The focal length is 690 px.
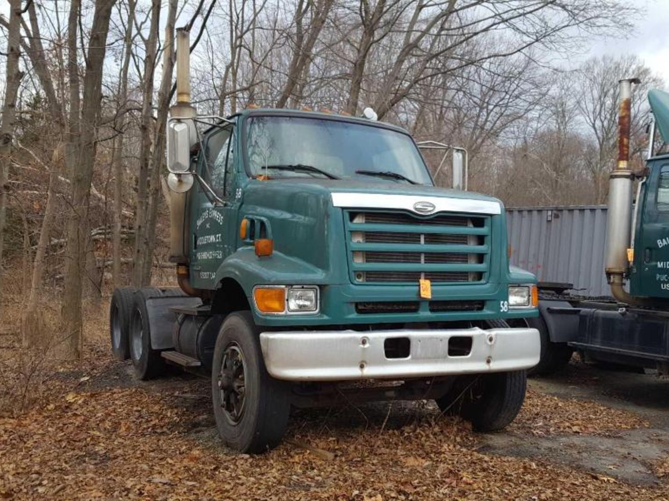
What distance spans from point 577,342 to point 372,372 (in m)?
4.52

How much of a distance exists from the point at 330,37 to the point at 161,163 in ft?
20.4

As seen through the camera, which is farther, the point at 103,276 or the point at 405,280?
the point at 103,276

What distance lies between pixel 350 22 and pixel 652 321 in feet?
35.8

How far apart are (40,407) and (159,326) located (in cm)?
153

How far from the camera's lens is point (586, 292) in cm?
987

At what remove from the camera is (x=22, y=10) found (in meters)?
6.39

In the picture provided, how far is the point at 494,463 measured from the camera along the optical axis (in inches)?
188

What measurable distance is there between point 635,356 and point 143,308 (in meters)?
5.47

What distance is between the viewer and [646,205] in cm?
746

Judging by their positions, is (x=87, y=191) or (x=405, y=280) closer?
(x=405, y=280)

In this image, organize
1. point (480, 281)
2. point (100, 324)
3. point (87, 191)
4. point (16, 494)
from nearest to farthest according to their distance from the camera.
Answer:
point (16, 494)
point (480, 281)
point (87, 191)
point (100, 324)

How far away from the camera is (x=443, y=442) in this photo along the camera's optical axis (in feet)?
17.6

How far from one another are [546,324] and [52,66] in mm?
8557

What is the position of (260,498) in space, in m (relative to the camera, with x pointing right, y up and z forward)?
(-0.44, -1.48, 4.08)

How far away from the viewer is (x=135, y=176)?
22.2 meters

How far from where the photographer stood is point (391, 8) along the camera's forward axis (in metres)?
16.0

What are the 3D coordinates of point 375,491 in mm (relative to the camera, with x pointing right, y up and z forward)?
(249, -1460, 4148)

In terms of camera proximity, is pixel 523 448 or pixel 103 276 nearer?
pixel 523 448

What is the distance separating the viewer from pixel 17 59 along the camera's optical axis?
20.4 ft

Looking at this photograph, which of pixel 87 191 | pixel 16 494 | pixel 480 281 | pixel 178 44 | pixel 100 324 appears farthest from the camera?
pixel 100 324

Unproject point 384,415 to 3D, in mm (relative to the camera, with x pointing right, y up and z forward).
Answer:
(451, -1490, 6198)

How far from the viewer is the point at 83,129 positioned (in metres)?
9.23
